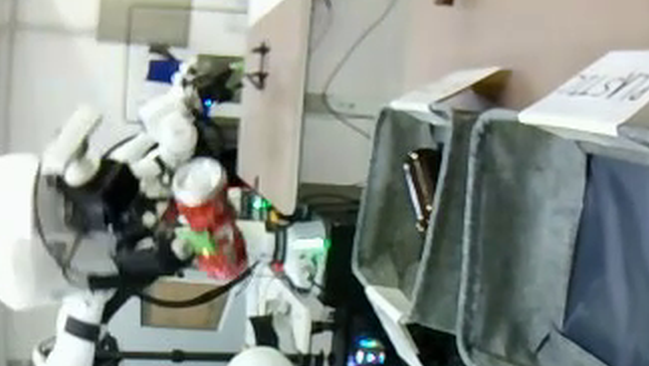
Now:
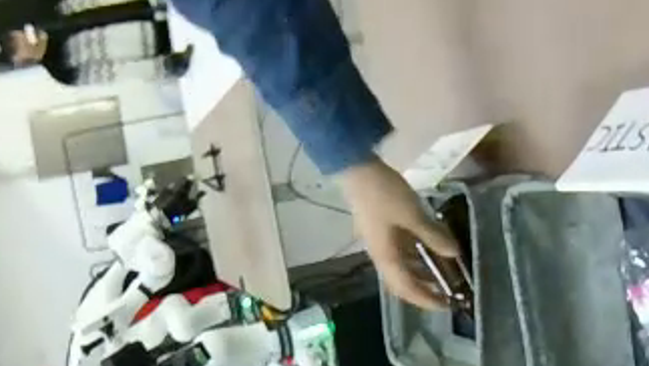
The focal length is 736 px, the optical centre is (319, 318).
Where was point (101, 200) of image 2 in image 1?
[151, 76]
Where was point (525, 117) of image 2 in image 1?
[529, 65]
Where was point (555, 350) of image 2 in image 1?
[491, 284]
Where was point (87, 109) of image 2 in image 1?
out of view
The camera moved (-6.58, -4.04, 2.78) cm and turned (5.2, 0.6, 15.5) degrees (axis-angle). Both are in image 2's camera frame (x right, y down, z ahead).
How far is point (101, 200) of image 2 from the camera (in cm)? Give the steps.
Match in image 1: (151, 76)
Lens distortion: too large to triangulate
Depth ≈ 535.6 cm
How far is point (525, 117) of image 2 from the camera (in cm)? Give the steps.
Match in image 1: (529, 65)
Lens distortion: too large to triangulate
Depth ≈ 68.7 cm
